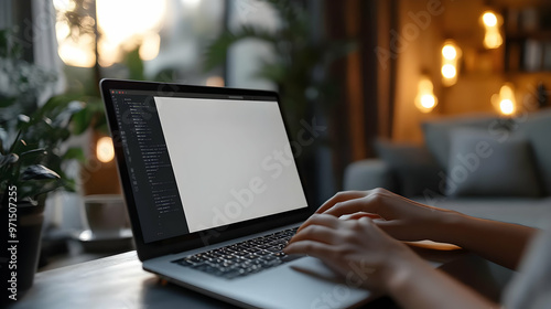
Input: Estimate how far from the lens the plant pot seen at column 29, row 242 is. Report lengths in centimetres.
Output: Approximately 95.2cm
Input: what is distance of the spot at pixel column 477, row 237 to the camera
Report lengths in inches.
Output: Approximately 40.7in
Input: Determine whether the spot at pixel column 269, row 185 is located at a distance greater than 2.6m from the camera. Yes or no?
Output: No
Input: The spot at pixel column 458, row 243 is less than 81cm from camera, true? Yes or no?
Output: No
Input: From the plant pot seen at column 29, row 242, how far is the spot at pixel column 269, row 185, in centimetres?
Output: Approximately 45.2cm
